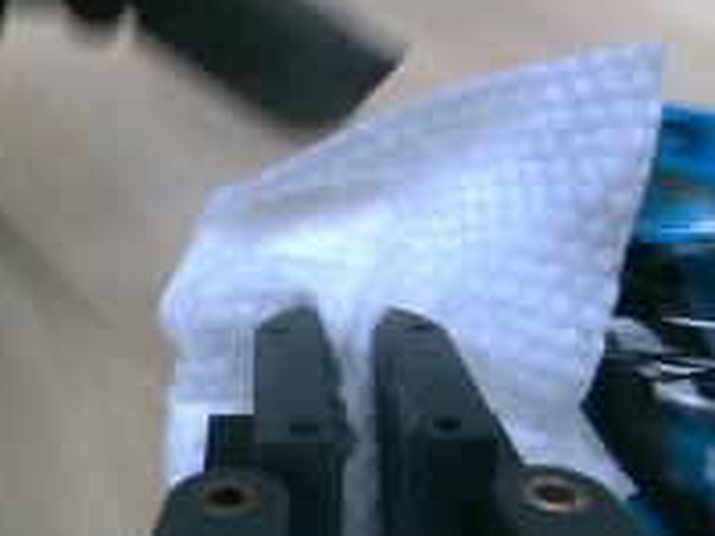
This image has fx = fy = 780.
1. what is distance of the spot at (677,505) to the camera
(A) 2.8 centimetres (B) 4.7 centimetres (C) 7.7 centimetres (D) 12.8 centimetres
(D) 12.8 centimetres
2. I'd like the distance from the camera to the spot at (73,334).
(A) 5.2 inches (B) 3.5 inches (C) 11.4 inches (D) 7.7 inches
(D) 7.7 inches
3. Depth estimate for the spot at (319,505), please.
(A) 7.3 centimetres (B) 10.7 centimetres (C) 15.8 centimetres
(A) 7.3 centimetres
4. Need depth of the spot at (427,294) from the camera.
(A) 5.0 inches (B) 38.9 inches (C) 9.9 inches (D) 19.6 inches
(A) 5.0 inches
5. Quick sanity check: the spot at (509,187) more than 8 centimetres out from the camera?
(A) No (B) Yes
(B) Yes
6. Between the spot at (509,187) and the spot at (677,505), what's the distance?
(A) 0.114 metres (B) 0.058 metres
(B) 0.058 metres
